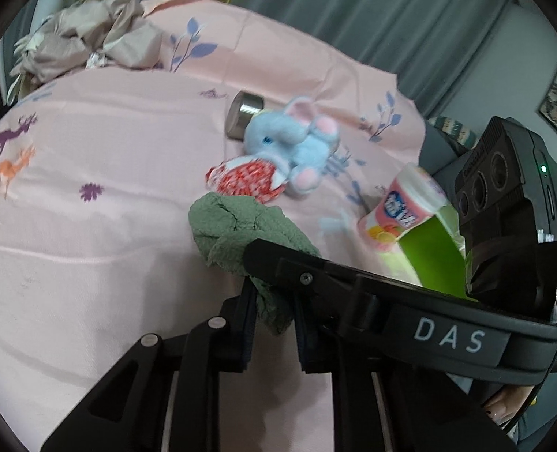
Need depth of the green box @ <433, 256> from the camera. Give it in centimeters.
23.6
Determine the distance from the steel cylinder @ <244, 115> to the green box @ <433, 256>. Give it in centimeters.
29.1
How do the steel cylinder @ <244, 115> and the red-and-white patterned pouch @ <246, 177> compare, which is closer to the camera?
red-and-white patterned pouch
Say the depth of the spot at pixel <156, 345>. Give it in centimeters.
6.0
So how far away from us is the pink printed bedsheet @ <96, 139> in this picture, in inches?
6.6
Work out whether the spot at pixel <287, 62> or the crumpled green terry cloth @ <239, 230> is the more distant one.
spot at pixel <287, 62>
